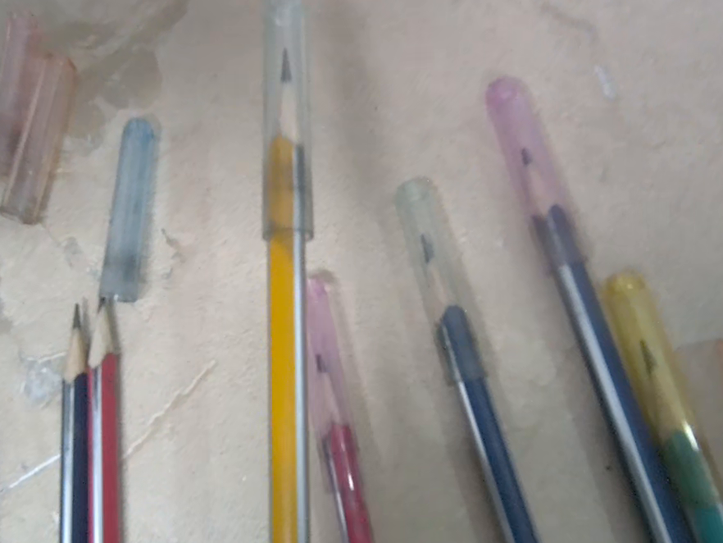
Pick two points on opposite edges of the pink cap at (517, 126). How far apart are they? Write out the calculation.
Real size ≈ 3.6 cm
Opposite edges: (500, 77), (547, 212)
Apparent size = sqrt((547 - 500)^2 + (212 - 77)^2) = 143 px
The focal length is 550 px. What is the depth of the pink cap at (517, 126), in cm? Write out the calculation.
Depth = focal length * real size / apparent size = 550 * 3.6 / 143 = 13.8 cm
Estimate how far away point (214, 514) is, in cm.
13.7
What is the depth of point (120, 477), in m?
0.143
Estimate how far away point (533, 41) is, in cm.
14.8
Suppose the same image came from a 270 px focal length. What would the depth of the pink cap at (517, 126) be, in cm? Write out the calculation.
Depth = focal length * real size / apparent size = 270 * 3.6 / 143 = 6.8 cm
